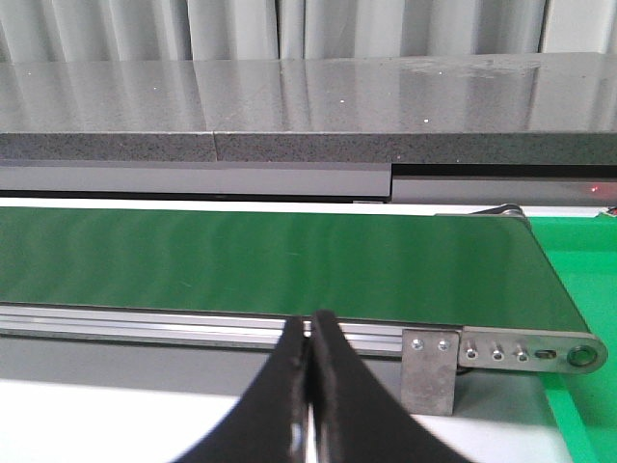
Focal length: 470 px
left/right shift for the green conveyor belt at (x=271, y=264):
2.9 centimeters left
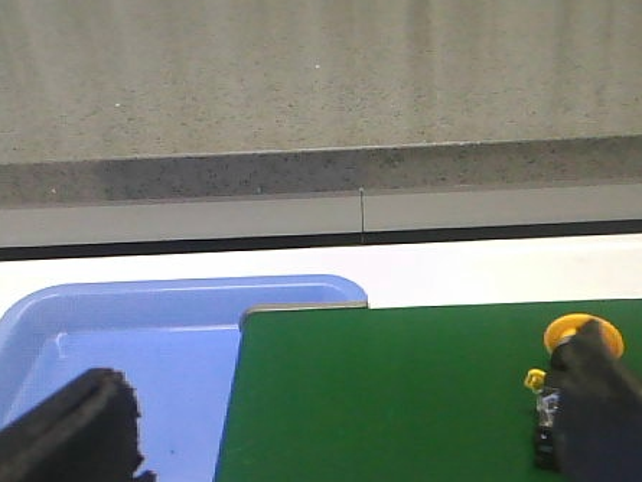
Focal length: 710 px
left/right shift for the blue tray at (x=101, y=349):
17.0 centimeters left
